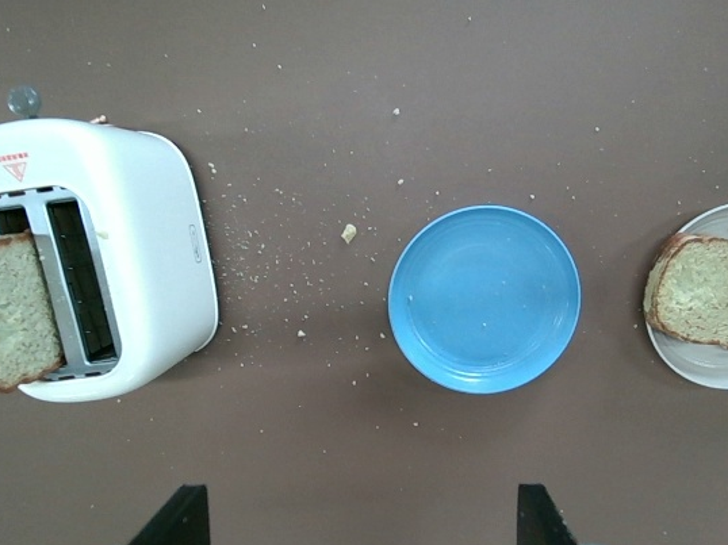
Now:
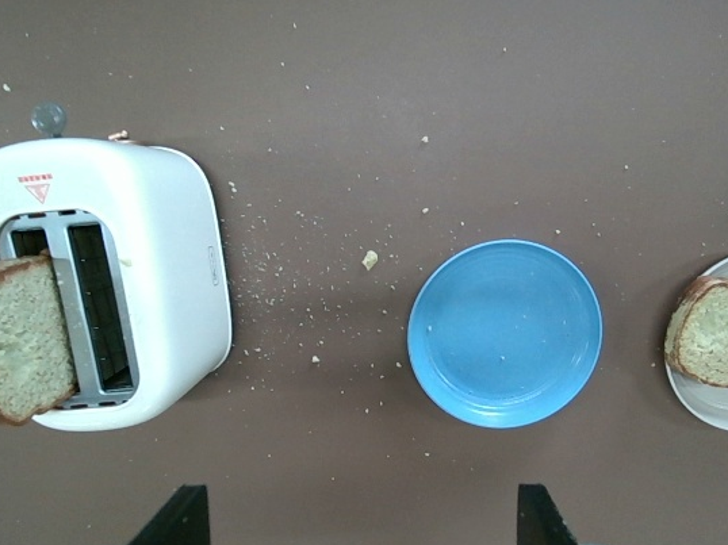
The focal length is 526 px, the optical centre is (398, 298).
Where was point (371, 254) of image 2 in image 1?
[350, 228]
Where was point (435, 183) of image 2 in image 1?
[408, 154]
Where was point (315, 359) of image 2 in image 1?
[301, 333]
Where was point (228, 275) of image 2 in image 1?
[211, 254]
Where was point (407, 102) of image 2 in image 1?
[377, 75]
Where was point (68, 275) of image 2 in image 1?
[49, 250]
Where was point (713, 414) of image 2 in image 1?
[697, 372]
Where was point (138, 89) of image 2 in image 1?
[117, 77]
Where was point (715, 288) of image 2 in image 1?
[689, 244]
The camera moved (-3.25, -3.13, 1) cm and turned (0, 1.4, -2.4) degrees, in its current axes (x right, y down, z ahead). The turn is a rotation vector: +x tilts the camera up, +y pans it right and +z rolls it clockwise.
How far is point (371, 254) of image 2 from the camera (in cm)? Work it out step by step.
Same point in image 1: (350, 228)
Lens distortion: small
With the camera's turn undone = (350, 228) rotated by (0, -1.4, 2.4) degrees = (340, 226)
Parallax in x = 340 − 371 = -31 px
Pixels from centre = 340 − 398 = -58 px
Depth = (focal length × move right − pixels from centre × move ahead) / parallax = (526 × (-3.25) − (-58) × 1) / (-31) = (-1709.5 − (-58)) / (-31) = -1651.5 / (-31) = 53.3 cm
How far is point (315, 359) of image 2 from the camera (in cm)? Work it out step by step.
Same point in image 1: (301, 333)
Lens distortion: small
With the camera's turn undone = (301, 333) rotated by (0, -1.4, 2.4) degrees = (286, 329)
Parallax in y = 329 − 359 = -30 px
Pixels from centre = 329 − 298 = 31 px
Depth = (focal length × move down − pixels from centre × move ahead) / parallax = (526 × (-3.13) − 31 × 1) / (-30) = (-1646.38 − 31) / (-30) = -1677.38 / (-30) = 55.9 cm
